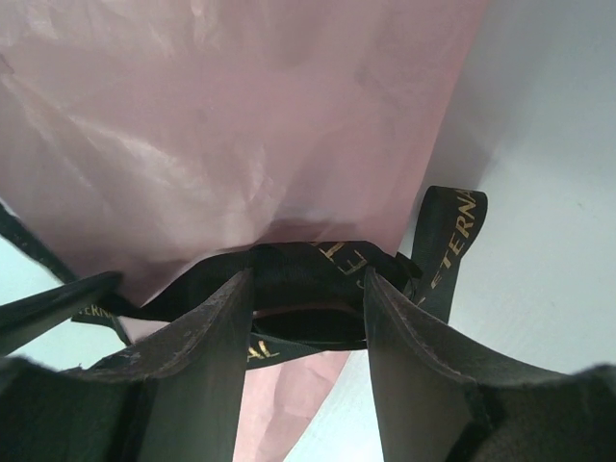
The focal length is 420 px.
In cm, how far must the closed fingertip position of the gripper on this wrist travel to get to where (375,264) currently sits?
2.6

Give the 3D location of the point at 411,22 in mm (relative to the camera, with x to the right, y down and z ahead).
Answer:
(34, -69, 136)

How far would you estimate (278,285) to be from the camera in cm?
15.0

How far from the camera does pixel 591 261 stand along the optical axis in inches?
7.49

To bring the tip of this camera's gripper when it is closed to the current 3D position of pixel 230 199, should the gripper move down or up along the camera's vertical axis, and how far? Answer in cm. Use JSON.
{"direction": "up", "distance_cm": 2.8}

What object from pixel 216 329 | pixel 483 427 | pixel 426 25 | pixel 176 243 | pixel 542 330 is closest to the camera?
pixel 483 427

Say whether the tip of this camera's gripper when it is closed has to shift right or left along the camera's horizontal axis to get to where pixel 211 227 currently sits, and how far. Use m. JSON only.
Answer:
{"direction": "left", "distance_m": 0.036}

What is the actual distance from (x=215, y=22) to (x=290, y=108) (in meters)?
0.037

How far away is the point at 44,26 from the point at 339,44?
0.101 m

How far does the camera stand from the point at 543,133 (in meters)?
0.182

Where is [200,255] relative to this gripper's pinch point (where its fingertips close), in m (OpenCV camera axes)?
(-0.042, -0.007, 0.012)

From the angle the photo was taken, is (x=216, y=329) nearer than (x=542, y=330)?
Yes

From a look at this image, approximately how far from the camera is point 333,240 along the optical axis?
155 millimetres

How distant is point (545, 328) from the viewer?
0.675ft

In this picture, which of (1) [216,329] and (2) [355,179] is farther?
(2) [355,179]

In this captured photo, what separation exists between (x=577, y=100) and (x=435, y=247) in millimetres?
87

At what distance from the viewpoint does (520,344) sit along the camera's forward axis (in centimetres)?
21.2

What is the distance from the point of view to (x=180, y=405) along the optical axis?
6.5cm

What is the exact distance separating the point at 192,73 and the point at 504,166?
0.142 m

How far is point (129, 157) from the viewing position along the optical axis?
0.497ft

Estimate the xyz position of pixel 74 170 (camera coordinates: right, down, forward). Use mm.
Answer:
(-86, -22, 153)

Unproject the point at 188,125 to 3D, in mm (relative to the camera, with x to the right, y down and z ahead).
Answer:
(-42, -37, 147)

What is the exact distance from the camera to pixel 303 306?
0.153 metres

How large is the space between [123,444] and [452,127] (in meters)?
0.183

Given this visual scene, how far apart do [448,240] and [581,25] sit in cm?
10.2

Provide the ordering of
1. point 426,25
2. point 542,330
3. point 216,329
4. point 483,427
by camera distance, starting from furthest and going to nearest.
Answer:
point 542,330
point 426,25
point 216,329
point 483,427
